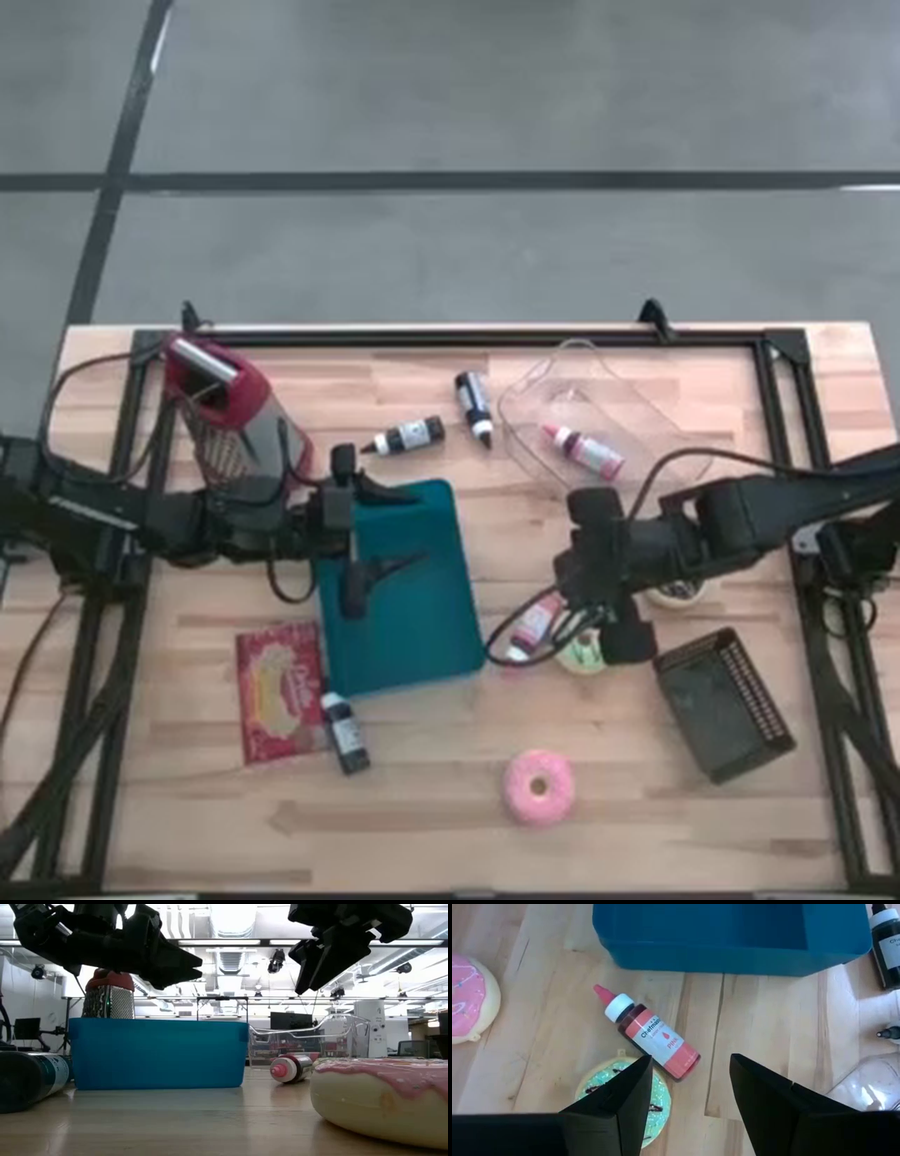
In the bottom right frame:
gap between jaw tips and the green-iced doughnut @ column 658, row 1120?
Approx. 10.4 cm.
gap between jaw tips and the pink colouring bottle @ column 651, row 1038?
Approx. 9.4 cm.
